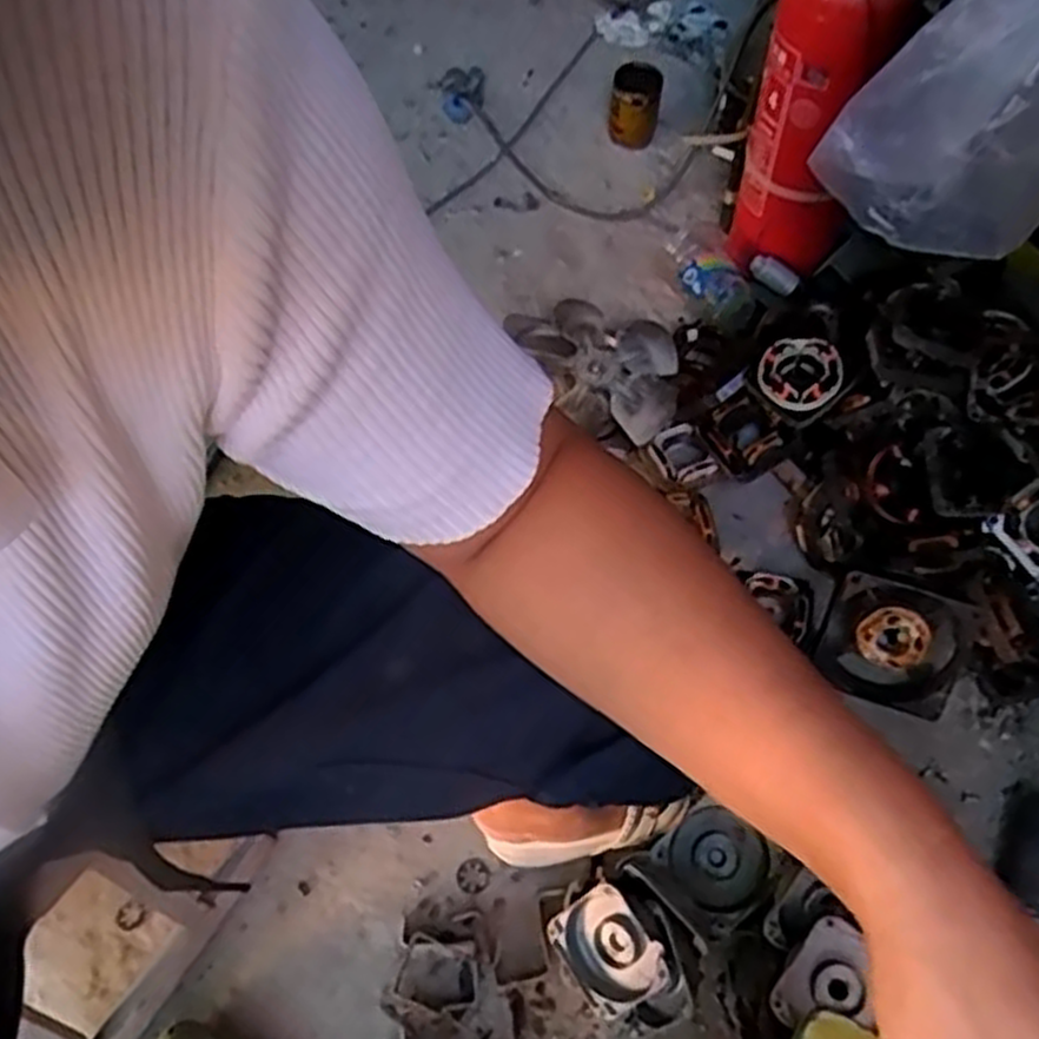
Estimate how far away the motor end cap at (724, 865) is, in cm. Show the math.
Edges: (716, 805), (716, 913)
True size ≈ 8.9 cm
Size in the image = 913 − 805 = 108 px
Focal length ≈ 910 px
Depth = focal length × true size ÷ size in the image = 910 × 8.9 ÷ 108 = 75.0 cm
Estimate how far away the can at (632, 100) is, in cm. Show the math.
Edges: (641, 61), (627, 148)
True size ≈ 11.7 cm
Size in the image = √((641 − 627)² + (148 − 61)²) = 88 px
Depth = focal length × true size ÷ size in the image = 910 × 11.7 ÷ 88 = 121.0 cm
